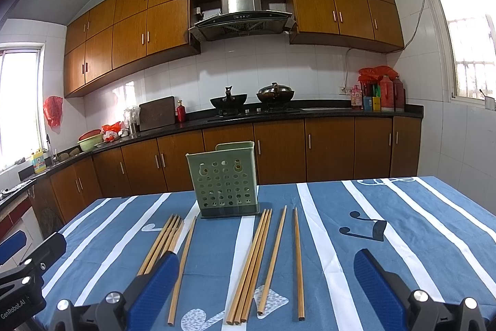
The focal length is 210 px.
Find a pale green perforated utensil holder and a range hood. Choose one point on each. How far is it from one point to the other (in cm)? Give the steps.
Pale green perforated utensil holder: pixel (223, 174), depth ≈ 39.7 cm
Range hood: pixel (243, 16), depth ≈ 119.8 cm
Difference in the image plane ≈ 134.9 cm
Depth difference = 119.8 - 39.7 = 80.1 cm
Distance = √(difference in the image plane² + depth difference²) = √(134.9² + 80.1²) = 156.9 cm
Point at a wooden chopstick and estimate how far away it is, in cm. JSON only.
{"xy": [278, 236], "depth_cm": 35.6}
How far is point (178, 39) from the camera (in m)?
1.275
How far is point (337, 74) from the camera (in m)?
1.809
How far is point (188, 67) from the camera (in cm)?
169.4
